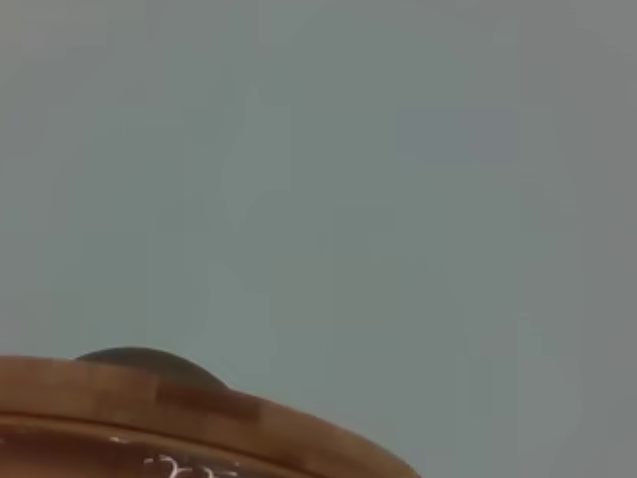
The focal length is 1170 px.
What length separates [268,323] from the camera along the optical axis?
1.420ft

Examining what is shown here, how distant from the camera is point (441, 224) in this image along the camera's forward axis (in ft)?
1.462

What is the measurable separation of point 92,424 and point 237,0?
282mm

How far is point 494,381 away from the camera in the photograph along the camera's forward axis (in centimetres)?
41.7

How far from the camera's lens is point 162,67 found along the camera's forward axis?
47.4cm

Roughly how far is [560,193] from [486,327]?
61 mm

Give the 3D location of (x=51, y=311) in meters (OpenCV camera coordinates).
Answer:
(-0.098, 0.027, 0.427)

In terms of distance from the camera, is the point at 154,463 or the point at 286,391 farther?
the point at 286,391

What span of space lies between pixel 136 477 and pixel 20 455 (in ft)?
0.085

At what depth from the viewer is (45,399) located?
243 millimetres

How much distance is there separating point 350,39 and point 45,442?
0.902 feet

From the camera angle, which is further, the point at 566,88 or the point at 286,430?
the point at 566,88

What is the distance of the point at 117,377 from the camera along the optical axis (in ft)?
0.792

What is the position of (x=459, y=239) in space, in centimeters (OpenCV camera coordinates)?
(5.3, 0.0, 44.2)

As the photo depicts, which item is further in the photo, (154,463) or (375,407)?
(375,407)

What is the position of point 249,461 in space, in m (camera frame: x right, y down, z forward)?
(-0.015, 0.047, 0.245)

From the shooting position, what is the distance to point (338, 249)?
445 millimetres

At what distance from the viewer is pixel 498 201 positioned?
44.8 centimetres

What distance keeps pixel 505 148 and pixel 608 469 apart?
0.130 m

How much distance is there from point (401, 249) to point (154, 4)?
14.4cm

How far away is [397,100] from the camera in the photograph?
470 millimetres
